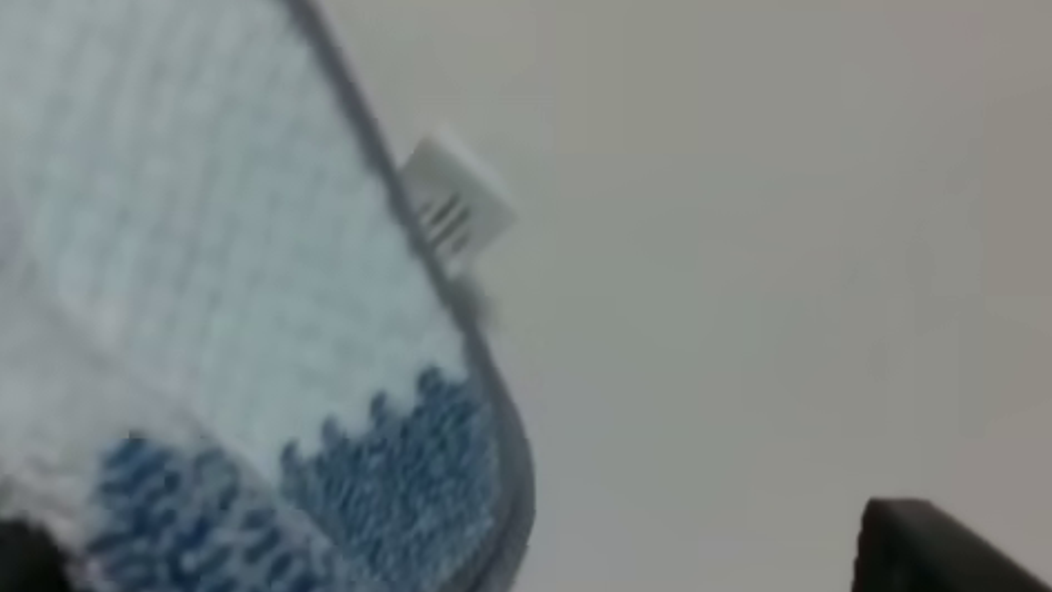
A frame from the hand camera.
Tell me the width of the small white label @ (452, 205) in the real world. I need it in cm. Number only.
2.0
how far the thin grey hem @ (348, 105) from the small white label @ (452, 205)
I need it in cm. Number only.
2.3
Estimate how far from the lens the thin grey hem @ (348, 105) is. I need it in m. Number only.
0.217
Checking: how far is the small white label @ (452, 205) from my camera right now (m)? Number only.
0.221
